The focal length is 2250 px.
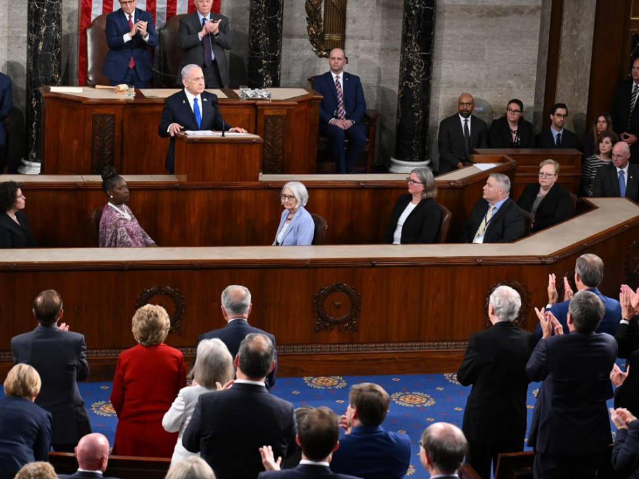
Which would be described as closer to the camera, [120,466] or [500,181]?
[120,466]

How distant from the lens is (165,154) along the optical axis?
2067 centimetres

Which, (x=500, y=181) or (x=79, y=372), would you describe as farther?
(x=500, y=181)

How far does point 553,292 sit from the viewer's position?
40.7ft

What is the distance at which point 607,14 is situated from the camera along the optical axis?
82.7 feet

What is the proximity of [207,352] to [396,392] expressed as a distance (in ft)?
17.9

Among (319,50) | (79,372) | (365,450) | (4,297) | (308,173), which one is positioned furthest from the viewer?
(319,50)

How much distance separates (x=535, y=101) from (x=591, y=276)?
46.5 feet

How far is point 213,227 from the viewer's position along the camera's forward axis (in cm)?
1766

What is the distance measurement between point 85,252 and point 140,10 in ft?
26.0

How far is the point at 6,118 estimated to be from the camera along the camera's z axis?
22654 millimetres

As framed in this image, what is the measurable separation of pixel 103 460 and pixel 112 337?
21.2ft

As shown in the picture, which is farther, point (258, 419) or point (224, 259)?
point (224, 259)

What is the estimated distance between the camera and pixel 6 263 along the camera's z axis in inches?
566

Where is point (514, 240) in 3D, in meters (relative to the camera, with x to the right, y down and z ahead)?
(1.49, 0.01, 17.25)

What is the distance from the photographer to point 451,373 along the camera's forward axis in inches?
627

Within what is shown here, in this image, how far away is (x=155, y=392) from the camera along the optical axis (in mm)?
10746

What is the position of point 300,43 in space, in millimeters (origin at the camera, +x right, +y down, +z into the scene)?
(-217, -2247, 25750)

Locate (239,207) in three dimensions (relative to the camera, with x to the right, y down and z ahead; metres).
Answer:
(-0.63, -0.25, 17.71)

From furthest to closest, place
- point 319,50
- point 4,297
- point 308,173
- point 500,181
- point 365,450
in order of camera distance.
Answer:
point 319,50 > point 308,173 > point 500,181 > point 4,297 > point 365,450

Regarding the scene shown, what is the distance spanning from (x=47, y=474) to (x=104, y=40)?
16189mm

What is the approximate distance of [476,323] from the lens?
15872 mm

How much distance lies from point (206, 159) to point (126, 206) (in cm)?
137
